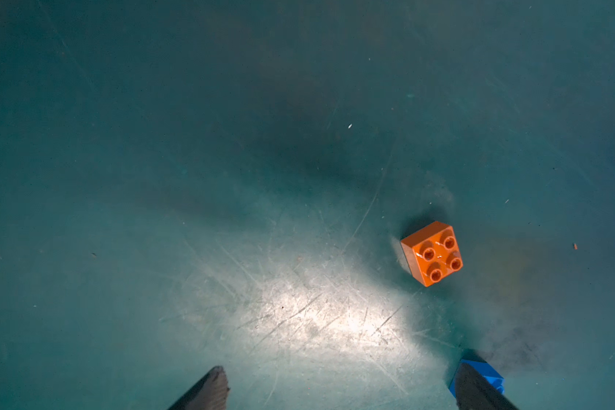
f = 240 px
Question: What's the approach distance from the fingertips to the orange brick at (431, 248)? Reply in plain English.
Answer: In the pointing direction, the distance still to close between the jaws and the orange brick at (431, 248) is 75 millimetres.

Question: For alignment with the orange brick at (431, 248), how should the TCP move sideways and vertically in the tool frame? Reply in plain English.
Answer: To center the orange brick at (431, 248) on the tool axis, the gripper moves 60 millimetres right and 1 millimetre up.

